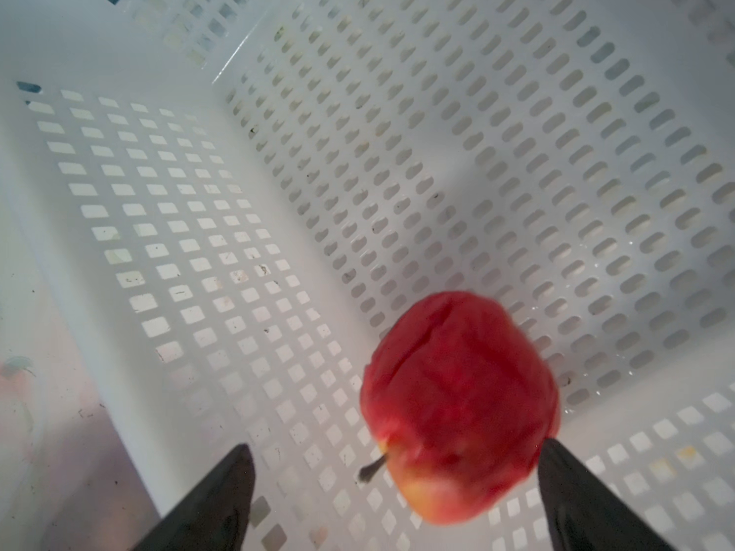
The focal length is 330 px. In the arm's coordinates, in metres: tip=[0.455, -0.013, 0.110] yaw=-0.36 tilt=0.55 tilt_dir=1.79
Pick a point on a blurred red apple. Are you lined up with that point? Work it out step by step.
Blurred red apple: pixel (457, 404)
Going straight down, the gripper lands at: (412, 409)
Gap right in the image ≈ 0.016 m
Gap up in the image ≈ 0.003 m
Image right, in the arm's axes = (cos(yaw), sin(yaw)) = (cos(-0.36), sin(-0.36)) = (0.936, -0.352)
Image up, in the arm's axes = (-sin(yaw), cos(yaw)) = (0.352, 0.936)
Move = gap right × image right + gap up × image up = 0.016 × (0.936, -0.352) + 0.003 × (0.352, 0.936) = (0.016, -0.003) m
New position = tip + move = (0.455, -0.013) + (0.016, -0.003) = (0.471, -0.016) m
Length of the move = √(0.016² + (-0.003)²) = 0.016 m
Lined up (within 0.02 m)? 0.016 < 0.02, so yes
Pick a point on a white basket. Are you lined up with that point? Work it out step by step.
White basket: pixel (473, 137)
Going straight down, the gripper lands at: (412, 409)
Gap right in the image ≈ 0.017 m
Gap up in the image ≈ 0.110 m
Image right, in the arm's axes = (cos(yaw), sin(yaw)) = (cos(-0.36), sin(-0.36)) = (0.936, -0.352)
Image up, in the arm's axes = (-sin(yaw), cos(yaw)) = (0.352, 0.936)
Move = gap right × image right + gap up × image up = 0.017 × (0.936, -0.352) + 0.110 × (0.352, 0.936) = (0.055, 0.097) m
New position = tip + move = (0.455, -0.013) + (0.055, 0.097) = (0.510, 0.084) m
Length of the move = √(0.055² + 0.097²) = 0.112 m
Lined up (within 0.02 m)? 0.112 ≥ 0.02, so no
